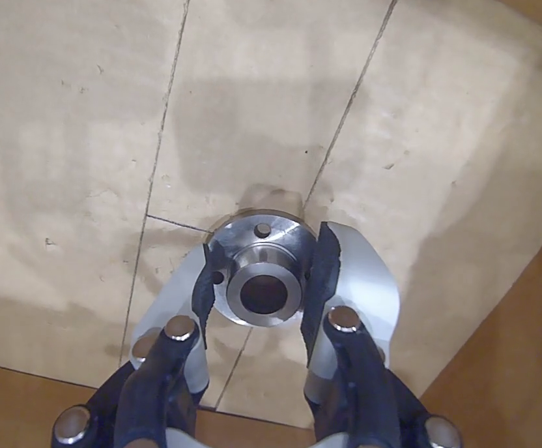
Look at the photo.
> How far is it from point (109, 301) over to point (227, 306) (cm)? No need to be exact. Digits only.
6
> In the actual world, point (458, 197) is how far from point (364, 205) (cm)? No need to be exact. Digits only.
4
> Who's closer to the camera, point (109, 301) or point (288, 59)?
point (288, 59)
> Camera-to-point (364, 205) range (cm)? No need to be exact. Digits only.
13
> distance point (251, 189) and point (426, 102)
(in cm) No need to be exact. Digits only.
7
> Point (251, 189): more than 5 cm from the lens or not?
Yes.
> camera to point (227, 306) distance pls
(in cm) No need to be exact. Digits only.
13
